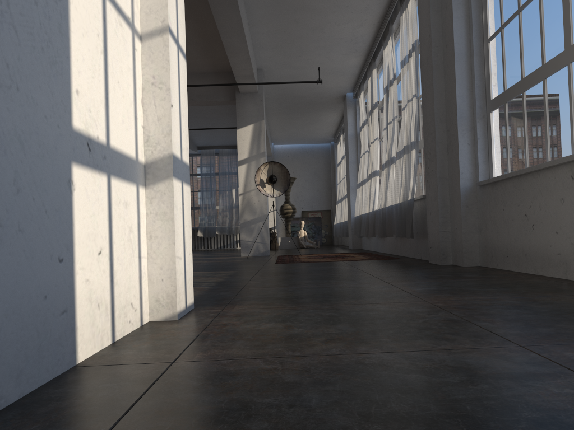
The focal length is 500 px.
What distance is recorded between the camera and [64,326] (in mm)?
1487

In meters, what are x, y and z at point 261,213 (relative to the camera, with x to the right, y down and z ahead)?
(-0.99, -0.26, 10.48)

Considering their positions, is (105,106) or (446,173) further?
(446,173)

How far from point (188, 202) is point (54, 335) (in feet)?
4.45

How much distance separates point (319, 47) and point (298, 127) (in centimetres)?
697

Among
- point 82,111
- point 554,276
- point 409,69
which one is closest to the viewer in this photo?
point 82,111

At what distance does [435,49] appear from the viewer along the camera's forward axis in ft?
18.3

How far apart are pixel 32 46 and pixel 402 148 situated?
6.47 meters

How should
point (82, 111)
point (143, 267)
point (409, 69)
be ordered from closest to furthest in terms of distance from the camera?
1. point (82, 111)
2. point (143, 267)
3. point (409, 69)

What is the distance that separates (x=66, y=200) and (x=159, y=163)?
0.88m

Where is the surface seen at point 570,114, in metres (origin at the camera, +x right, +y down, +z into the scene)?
(1.91, -0.81, 3.61)

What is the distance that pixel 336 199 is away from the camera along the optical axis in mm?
18912

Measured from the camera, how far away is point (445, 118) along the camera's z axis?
5.57 meters

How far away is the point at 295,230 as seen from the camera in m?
19.2

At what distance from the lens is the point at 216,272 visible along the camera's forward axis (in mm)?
5711

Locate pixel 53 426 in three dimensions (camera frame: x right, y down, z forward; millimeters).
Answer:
(-531, 419, 1036)

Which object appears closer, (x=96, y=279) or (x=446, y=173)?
(x=96, y=279)

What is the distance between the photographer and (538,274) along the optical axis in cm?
395

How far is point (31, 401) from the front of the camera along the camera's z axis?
1210 mm

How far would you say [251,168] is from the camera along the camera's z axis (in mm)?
10497

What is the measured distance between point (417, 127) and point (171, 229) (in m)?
4.92

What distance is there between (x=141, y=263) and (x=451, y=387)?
1.56m

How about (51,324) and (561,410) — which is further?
(51,324)
